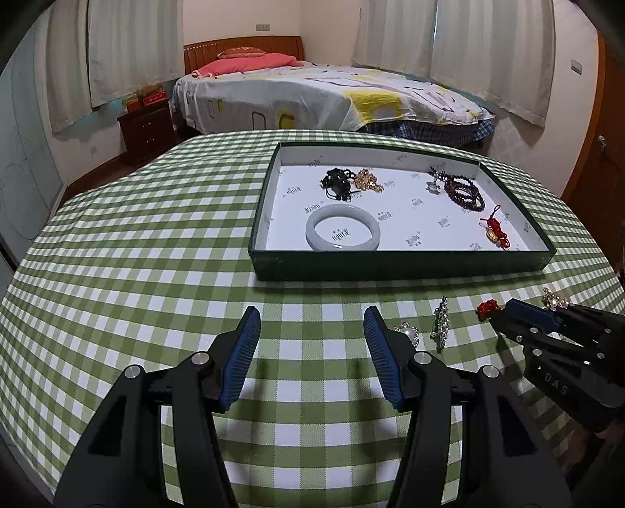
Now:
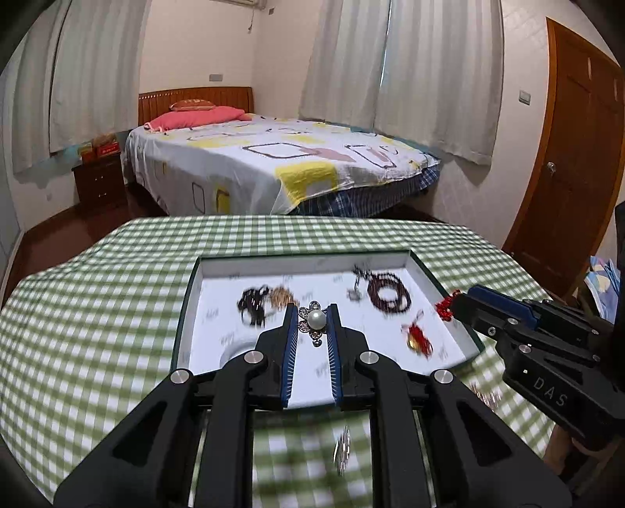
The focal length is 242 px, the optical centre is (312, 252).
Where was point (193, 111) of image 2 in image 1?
[243, 57]
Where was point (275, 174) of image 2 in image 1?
[344, 94]
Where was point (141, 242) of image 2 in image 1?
[208, 150]
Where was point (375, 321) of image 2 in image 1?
[455, 212]
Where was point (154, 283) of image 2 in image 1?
[227, 171]
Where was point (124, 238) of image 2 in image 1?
[187, 149]
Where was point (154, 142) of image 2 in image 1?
[206, 84]
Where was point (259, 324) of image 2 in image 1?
[344, 199]
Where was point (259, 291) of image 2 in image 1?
[343, 172]
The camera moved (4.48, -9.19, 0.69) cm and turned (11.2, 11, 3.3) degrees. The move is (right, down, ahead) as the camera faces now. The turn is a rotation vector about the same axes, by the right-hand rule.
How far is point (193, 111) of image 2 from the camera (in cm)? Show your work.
In image 1: (243, 57)
Lens distortion: too large to triangulate
Depth ≈ 164.6 cm
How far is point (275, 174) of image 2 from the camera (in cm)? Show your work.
In image 1: (344, 94)
Lens distortion: too large to triangulate
Depth ≈ 53.9 cm
